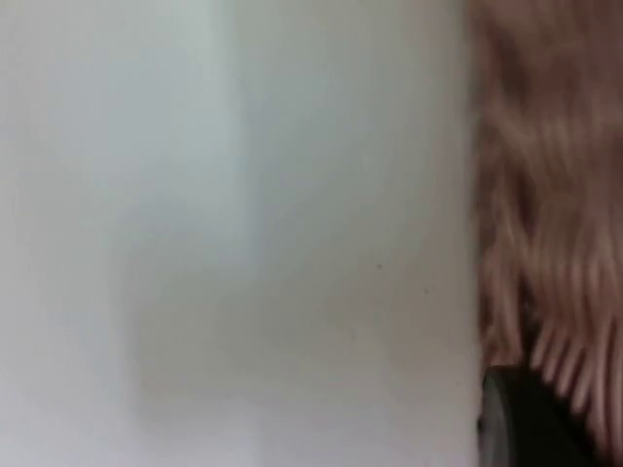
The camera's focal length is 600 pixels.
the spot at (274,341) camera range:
13 cm
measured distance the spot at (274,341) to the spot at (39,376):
5 cm
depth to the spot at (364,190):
14 cm
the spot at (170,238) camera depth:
12 cm
